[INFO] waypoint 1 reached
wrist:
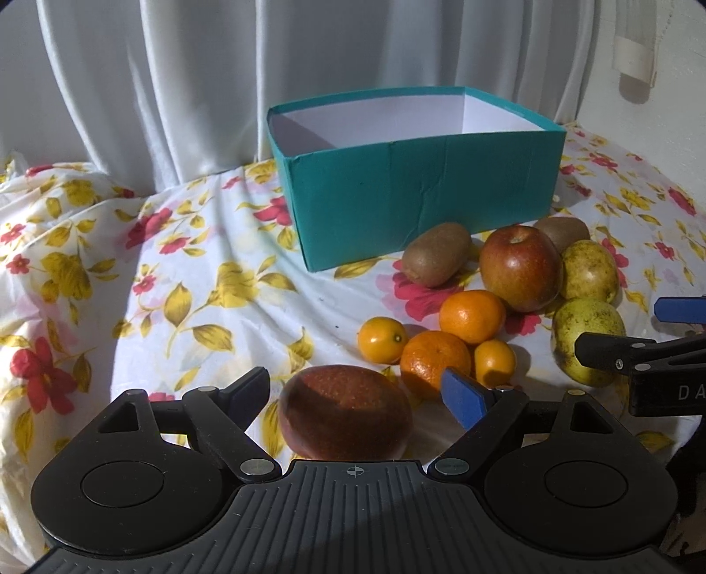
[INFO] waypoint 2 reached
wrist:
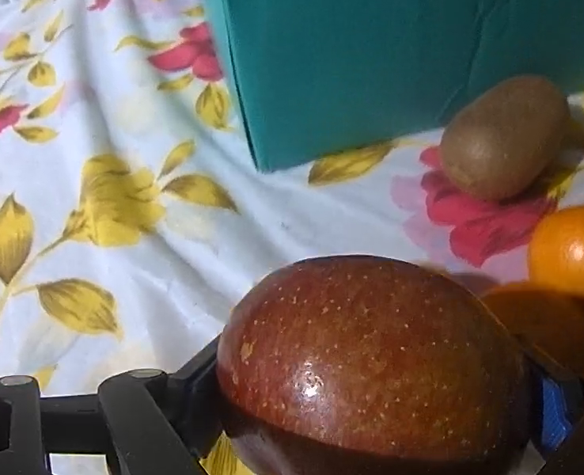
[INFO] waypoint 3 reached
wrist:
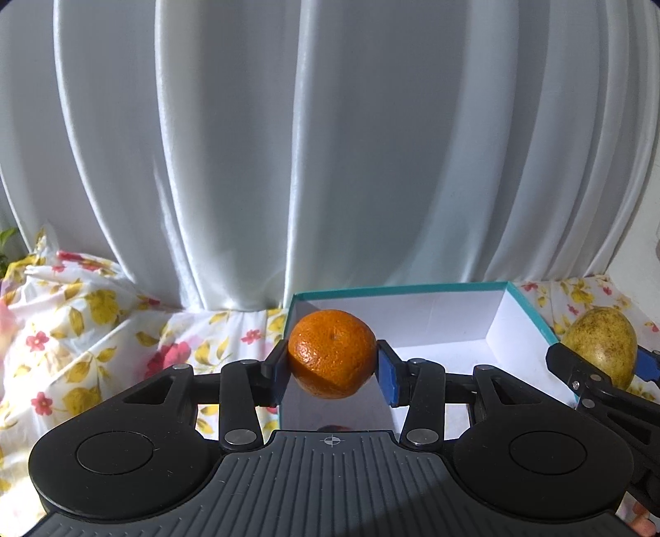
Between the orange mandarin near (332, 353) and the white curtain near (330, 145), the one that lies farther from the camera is the white curtain.
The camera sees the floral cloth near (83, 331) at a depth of 0.322 meters.
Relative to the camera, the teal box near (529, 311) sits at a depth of 0.315 meters.
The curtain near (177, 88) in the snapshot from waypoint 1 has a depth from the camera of 0.346 meters.
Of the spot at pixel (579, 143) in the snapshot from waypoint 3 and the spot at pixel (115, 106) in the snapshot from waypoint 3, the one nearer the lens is the spot at pixel (115, 106) in the snapshot from waypoint 3.
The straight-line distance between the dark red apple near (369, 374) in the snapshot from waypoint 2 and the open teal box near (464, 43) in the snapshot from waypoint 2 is 0.190 meters.
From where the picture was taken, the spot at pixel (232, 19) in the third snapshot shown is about 0.236 meters away.
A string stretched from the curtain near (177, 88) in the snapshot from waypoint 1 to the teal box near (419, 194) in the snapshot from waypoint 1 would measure 0.369 meters.
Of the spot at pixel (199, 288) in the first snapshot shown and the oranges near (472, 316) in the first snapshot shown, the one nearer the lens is the oranges near (472, 316) in the first snapshot shown.
